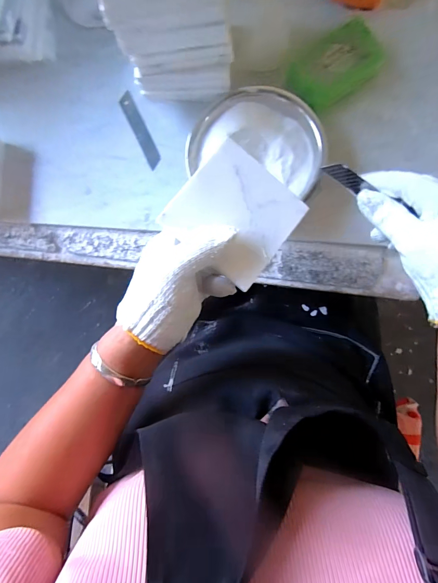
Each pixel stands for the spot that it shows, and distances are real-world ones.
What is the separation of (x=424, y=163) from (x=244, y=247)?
0.27m

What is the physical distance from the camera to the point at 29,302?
125.9 centimetres

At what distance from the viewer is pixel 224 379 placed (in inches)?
14.20

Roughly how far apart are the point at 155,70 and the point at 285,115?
0.486 ft

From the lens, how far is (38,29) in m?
0.37

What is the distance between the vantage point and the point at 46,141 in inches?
15.61

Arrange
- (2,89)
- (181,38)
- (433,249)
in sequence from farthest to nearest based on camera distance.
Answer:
(2,89) > (181,38) > (433,249)

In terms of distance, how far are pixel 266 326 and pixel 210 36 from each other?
35.3cm

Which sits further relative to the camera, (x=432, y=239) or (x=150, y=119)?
(x=150, y=119)

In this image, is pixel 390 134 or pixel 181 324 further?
pixel 390 134

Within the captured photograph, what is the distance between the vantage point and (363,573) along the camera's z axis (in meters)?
0.17

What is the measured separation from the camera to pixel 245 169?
28.4 centimetres

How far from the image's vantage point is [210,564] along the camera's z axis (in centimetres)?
15.5

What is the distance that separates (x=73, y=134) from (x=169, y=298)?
0.28 meters

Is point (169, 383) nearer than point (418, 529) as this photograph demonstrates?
No

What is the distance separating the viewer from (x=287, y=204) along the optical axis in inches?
11.53

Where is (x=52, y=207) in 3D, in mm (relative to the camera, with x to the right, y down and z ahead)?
(-210, -106, 398)

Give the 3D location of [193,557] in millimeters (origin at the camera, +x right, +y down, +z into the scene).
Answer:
(-13, 132, 156)

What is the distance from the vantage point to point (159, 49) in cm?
29.8

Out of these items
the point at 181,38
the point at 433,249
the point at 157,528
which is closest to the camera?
the point at 157,528

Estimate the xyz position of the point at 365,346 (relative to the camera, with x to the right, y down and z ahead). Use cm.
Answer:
(22.0, 8.3, 47.5)

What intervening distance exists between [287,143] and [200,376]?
0.29 meters

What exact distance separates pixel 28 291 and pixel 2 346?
23.9 centimetres
